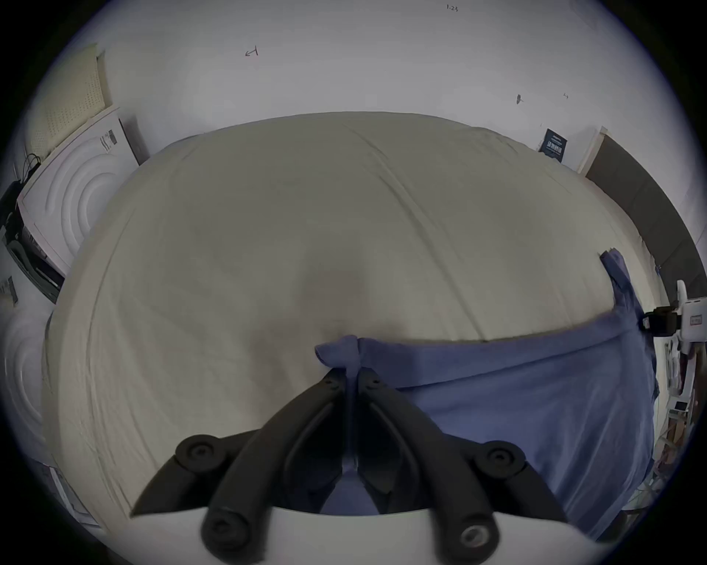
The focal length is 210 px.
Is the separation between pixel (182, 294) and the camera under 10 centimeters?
no

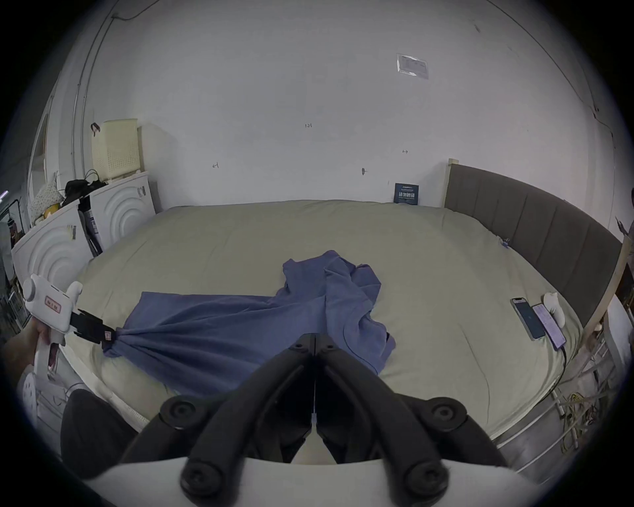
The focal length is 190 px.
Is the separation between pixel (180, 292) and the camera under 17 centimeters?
no

